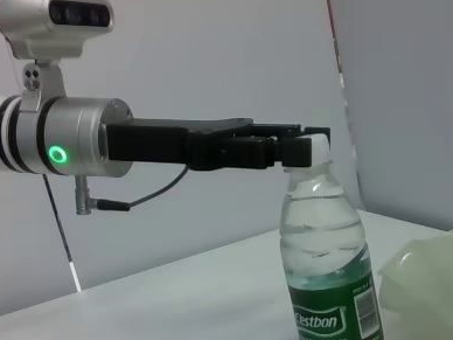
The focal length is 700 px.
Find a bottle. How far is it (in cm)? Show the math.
Location: (322, 243)
Endpoints: (285, 274), (369, 257)
Size in pixels = √((369 - 285)² + (274 - 257)²) = 86 px
Real size ≈ 5.8 cm
Distance = focal length × real size / size in pixels = 700 × 5.8 / 86 = 47.2 cm
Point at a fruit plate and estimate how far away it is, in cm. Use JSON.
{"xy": [444, 282], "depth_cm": 58.7}
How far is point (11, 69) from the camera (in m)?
0.805
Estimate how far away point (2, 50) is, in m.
0.797
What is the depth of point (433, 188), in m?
0.830
